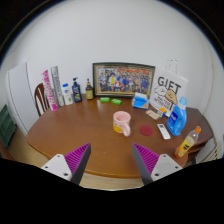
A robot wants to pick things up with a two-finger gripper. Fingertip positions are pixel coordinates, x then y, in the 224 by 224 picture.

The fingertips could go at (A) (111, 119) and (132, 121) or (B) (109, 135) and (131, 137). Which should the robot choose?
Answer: A

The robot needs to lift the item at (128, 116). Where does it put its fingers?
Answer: [[110, 122], [132, 124]]

